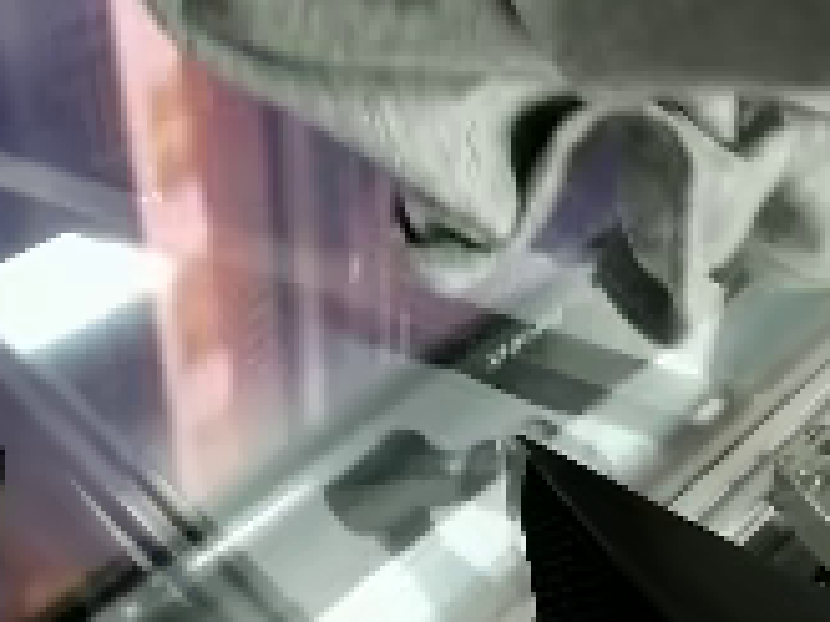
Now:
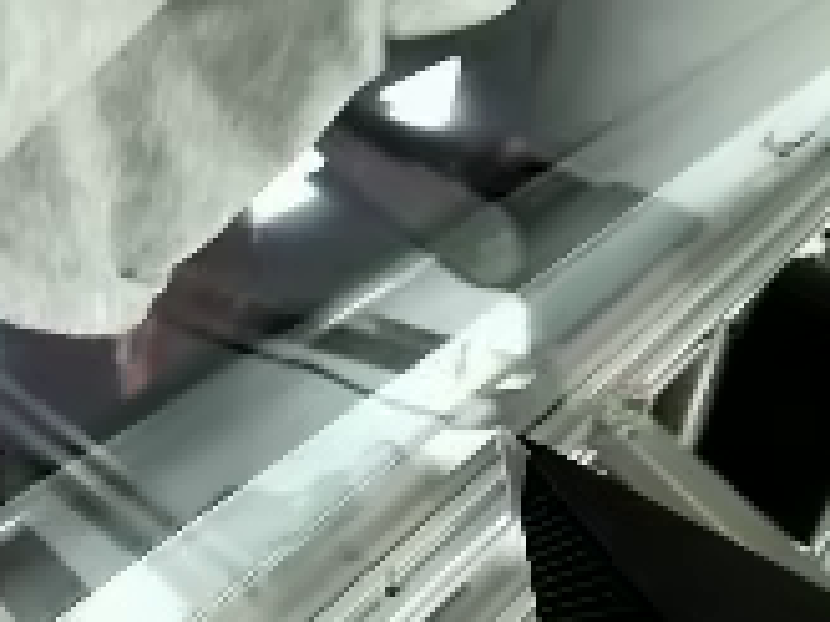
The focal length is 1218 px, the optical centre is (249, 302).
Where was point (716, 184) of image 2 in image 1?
out of view
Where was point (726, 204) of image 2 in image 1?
out of view
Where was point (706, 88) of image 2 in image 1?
out of view
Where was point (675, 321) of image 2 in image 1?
out of view
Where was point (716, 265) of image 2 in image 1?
out of view
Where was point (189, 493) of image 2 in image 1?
out of view
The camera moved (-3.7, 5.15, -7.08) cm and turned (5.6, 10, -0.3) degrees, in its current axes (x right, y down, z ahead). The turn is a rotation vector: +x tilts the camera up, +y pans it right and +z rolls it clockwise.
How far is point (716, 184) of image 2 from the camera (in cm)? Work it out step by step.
Same point in image 1: out of view, so can't triangulate
Depth ≈ 54.1 cm
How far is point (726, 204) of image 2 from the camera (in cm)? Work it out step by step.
Same point in image 1: out of view, so can't triangulate
Depth ≈ 58.4 cm
